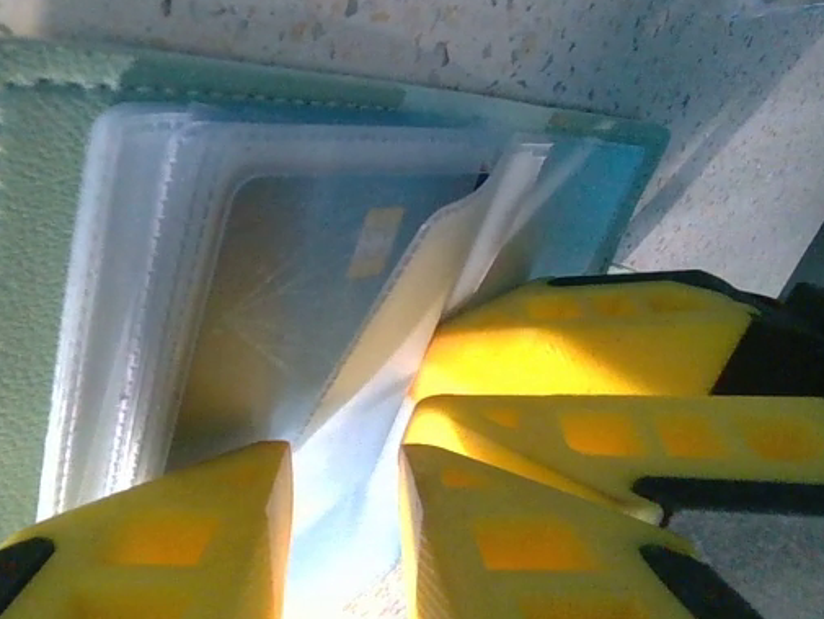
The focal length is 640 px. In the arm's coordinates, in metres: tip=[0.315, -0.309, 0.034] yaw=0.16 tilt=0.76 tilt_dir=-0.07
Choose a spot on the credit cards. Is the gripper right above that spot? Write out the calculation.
Credit cards: pixel (304, 293)
Spot straight below the gripper: (295, 428)
Offset right in the image ≈ 0.002 m
Offset up in the image ≈ 0.027 m
Image right, in the arm's axes = (cos(yaw), sin(yaw)) = (cos(0.16), sin(0.16)) = (0.987, 0.159)
Image up, in the arm's axes = (-sin(yaw), cos(yaw)) = (-0.159, 0.987)
Move = offset right * image right + offset up * image up = 0.002 * (0.987, 0.159) + 0.027 * (-0.159, 0.987) = (-0.002, 0.027) m
Goal = tip + move = (0.315, -0.309) + (-0.002, 0.027) = (0.313, -0.282) m
Length of the move = sqrt((-0.002)^2 + 0.027^2) = 0.027 m
Lined up (within 0.02 m)? 0.027 >= 0.02, so no
